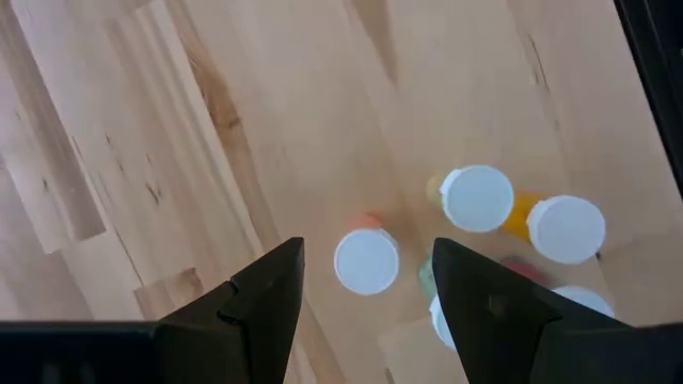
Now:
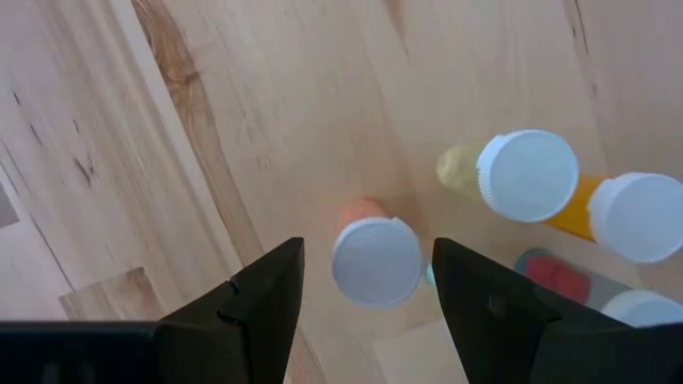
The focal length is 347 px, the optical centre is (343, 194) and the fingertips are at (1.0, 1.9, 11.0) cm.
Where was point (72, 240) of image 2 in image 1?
[143, 246]
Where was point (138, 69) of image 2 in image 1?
[194, 117]
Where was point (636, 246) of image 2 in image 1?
[563, 252]
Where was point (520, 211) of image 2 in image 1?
[471, 225]
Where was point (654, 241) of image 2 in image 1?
[576, 248]
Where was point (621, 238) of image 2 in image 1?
[549, 245]
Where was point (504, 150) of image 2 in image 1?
[456, 181]
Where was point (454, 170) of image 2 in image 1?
[433, 192]
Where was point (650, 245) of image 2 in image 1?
[573, 251]
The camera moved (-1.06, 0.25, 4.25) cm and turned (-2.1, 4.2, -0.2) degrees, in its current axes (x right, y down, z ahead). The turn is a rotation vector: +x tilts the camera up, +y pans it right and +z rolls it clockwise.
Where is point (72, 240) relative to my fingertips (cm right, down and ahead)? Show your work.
Same point in image 1: (143, 246)
Lens distortion: small
Without the rotation = (143, 246) rotated by (2.1, -4.2, 0.2) degrees = (108, 234)
Shift in x = 108 - 72 = 36 px
Pixels from centre = 108 - 343 = -235 px
Depth = (focal length * move right - pixels from centre * move ahead) / shift = (347 * (-1.06) - (-235) * 4.25) / 36 = (-367.82 - (-998.75)) / 36 = 630.93 / 36 = 17.5 cm
Right of the camera ≈ -13.9 cm
Down from the camera ≈ 2.3 cm
From the fingertips = (right, down, depth) - fingertips = (-13.9, 2.3, 17.5) - (1.0, 1.9, 11.0) = (-14.9, 0.4, 6.5) cm
Between the fingers? no
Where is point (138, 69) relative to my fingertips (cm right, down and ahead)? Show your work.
Same point in image 1: (194, 117)
Lens distortion: small
Without the rotation = (194, 117) rotated by (2.1, -4.2, 0.2) degrees = (162, 100)
Shift in y = 100 - 69 = 31 px
Pixels from centre = 100 - 194 = -94 px
Depth = (focal length * move down - pixels from centre * move ahead) / shift = (347 * 0.25 - (-94) * 4.25) / 31 = (86.75 - (-399.5)) / 31 = 486.25 / 31 = 15.7 cm
Right of the camera = (x - centre x) * depth / focal length = (138 - 343) * 15.7 / 347 = -9.3 cm
Down from the camera = (y - centre y) * depth / focal length = (69 - 194) * 15.7 / 347 = -5.7 cm
From the fingertips = (right, down, depth) - fingertips = (-9.3, -5.7, 15.7) - (1.0, 1.9, 11.0) = (-10.3, -7.6, 4.7) cm
Between the fingers? no
